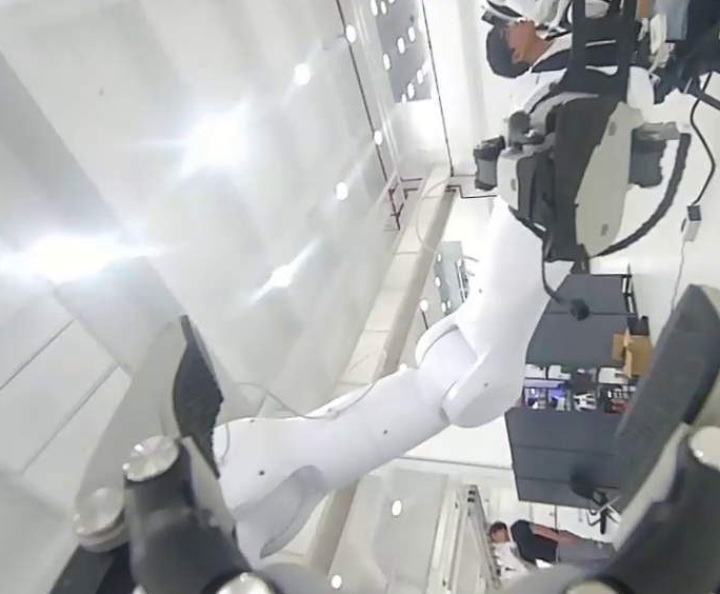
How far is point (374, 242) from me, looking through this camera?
7.58 metres
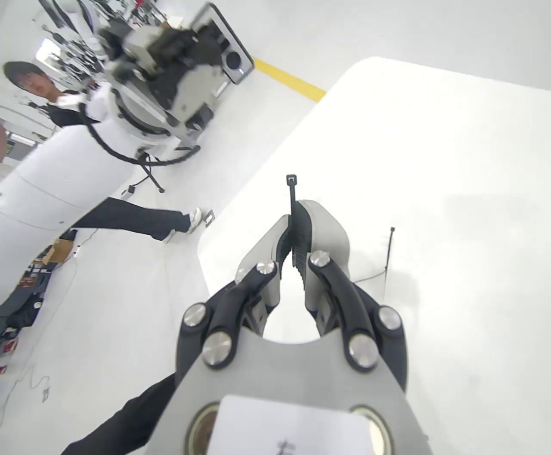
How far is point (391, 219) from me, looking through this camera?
0.28 metres
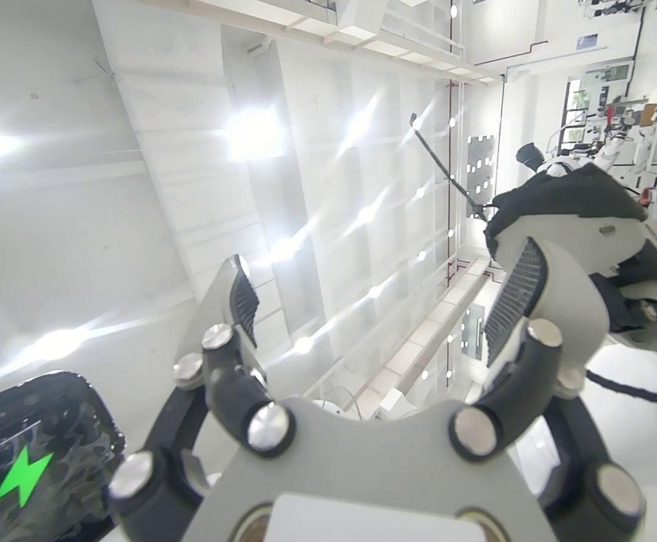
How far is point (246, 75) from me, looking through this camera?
3.33 metres
